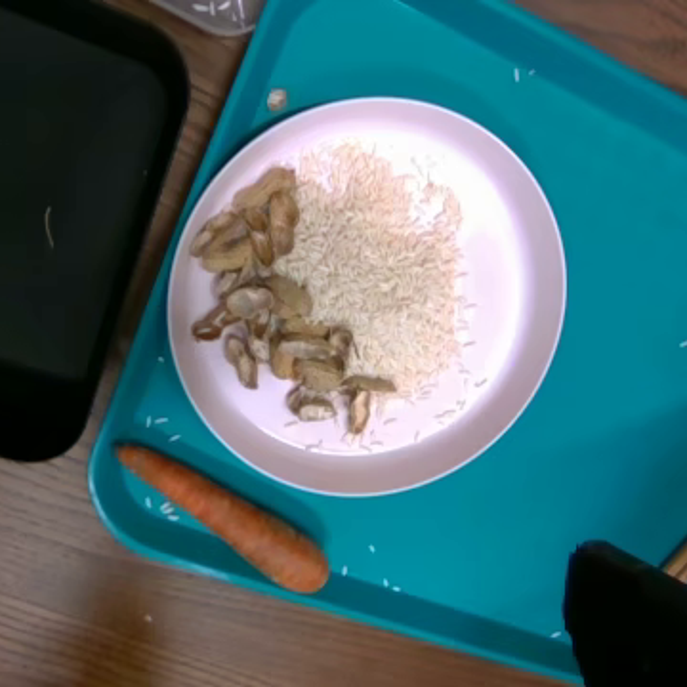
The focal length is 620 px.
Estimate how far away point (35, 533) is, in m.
0.32
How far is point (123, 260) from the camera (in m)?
0.28
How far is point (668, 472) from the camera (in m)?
0.35
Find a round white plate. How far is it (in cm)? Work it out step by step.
Location: (430, 432)
Edge pixels: (168, 296), (563, 296)
Size in the image = 563 - 168 = 395 px
True size ≈ 18.7 cm
Distance from the camera = focal length * true size / size in the image = 620 * 18.7 / 395 = 29.4 cm
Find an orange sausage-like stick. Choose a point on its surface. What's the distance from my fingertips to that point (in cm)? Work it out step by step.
Where the fingertips would meet: pixel (266, 564), depth ≈ 9.5 cm
Orange sausage-like stick: pixel (277, 550), depth ≈ 30.8 cm
Forward = object depth - fingertip depth = 30.8 - 9.5 = 21.3 cm
Right of the fingertips ≈ 0.3 cm
Down from the fingertips ≈ 6.8 cm
Total distance = sqrt(forward^2 + right^2 + down^2) = sqrt(21.3^2 + 0.3^2 + 6.8^2) = 22.4 cm
